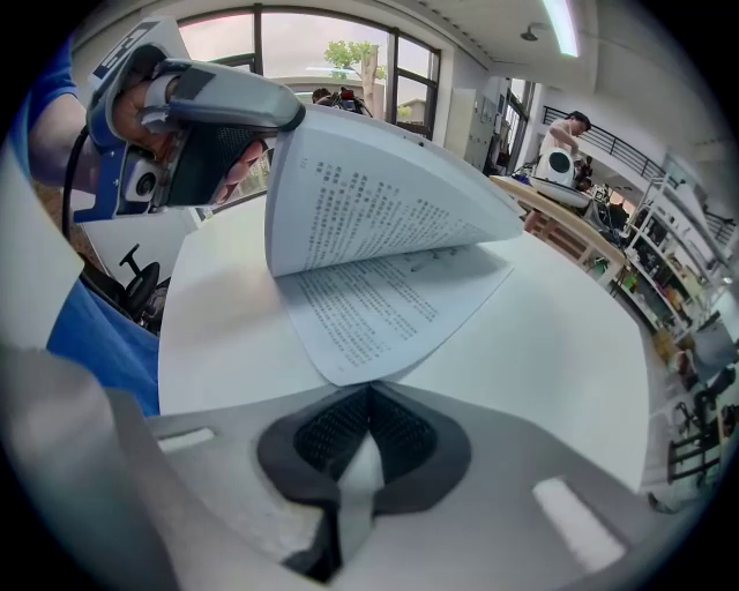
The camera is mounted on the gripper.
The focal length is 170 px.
Q: Quick one: depth of point (266,264) (millimetres)? Tell me briefly.
A: I'd say 186 mm.
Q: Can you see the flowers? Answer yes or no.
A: no
